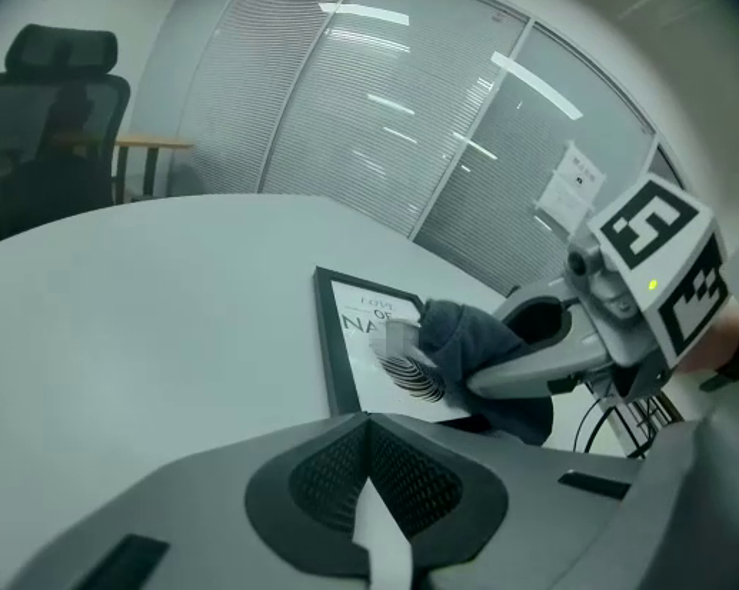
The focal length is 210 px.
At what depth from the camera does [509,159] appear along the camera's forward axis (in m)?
1.025

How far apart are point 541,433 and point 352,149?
4.755 feet

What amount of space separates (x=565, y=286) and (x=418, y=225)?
1.221 meters

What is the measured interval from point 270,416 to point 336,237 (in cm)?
35.2

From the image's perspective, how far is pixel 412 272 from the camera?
0.444 metres

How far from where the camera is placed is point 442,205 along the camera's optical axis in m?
1.214

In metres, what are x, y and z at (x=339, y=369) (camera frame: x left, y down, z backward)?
(0.020, 0.049, -0.137)

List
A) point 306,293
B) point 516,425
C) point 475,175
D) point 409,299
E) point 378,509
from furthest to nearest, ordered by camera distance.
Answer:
point 475,175
point 409,299
point 306,293
point 516,425
point 378,509

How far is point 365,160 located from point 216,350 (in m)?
1.360

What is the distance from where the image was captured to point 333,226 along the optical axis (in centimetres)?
47.2

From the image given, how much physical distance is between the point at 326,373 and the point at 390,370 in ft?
0.178

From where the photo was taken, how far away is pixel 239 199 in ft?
1.197

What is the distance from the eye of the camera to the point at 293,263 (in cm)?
25.0

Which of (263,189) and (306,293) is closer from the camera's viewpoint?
(306,293)

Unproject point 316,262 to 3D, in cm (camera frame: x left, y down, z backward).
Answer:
(6.9, -4.4, -28.0)

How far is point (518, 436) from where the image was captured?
131 mm

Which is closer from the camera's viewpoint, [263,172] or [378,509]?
[378,509]

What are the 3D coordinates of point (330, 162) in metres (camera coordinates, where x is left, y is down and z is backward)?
(0.232, -0.820, -1.217)

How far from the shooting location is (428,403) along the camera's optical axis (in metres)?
0.151

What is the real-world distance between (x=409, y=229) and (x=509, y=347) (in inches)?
49.24

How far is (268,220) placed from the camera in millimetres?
332

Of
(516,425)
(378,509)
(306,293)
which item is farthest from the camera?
(306,293)

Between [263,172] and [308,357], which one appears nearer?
[308,357]
